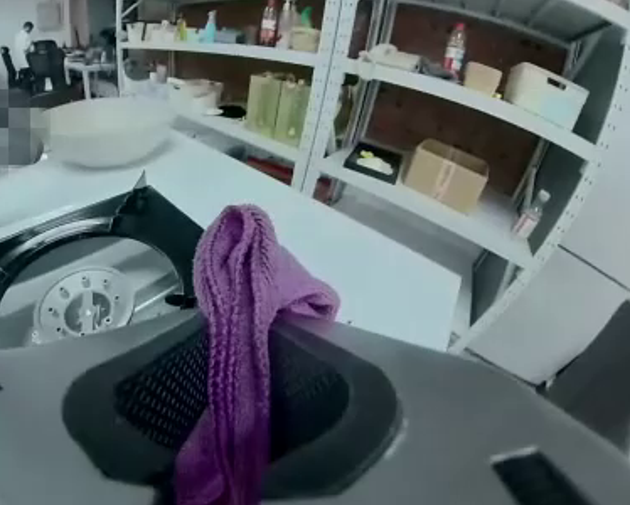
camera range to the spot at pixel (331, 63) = 82 cm
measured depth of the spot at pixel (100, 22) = 135 cm
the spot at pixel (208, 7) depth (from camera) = 135 cm
